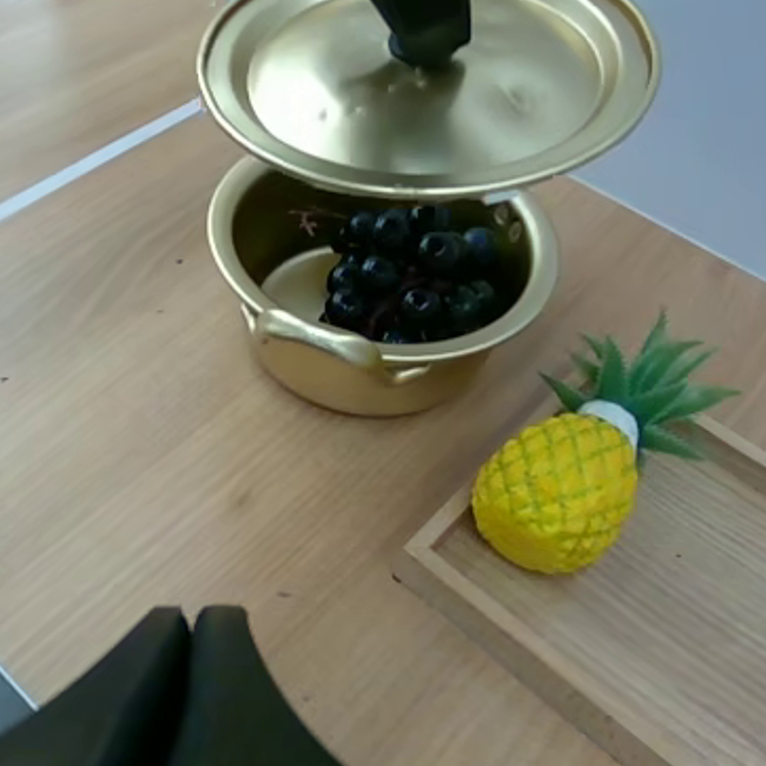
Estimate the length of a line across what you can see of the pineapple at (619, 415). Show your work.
Physical size ≈ 12.1 cm
Endpoints: (493, 546), (692, 342)
Size in the image = √((692 − 493)² + (546 − 342)²) = 285 px
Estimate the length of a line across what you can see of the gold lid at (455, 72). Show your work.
Physical size ≈ 16.6 cm
Endpoints: (205, 99), (656, 51)
Size in the image = √((656 − 205)² + (99 − 51)²) = 454 px
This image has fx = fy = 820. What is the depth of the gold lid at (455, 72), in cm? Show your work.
Distance from the camera = focal length × physical size ÷ size in the image = 820 × 16.6 ÷ 454 = 30.0 cm
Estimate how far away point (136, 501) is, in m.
0.37
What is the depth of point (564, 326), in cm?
45.2
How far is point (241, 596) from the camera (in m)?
0.35
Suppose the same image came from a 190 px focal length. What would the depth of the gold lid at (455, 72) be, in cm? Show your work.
Distance from the camera = focal length × physical size ÷ size in the image = 190 × 16.6 ÷ 454 = 6.9 cm
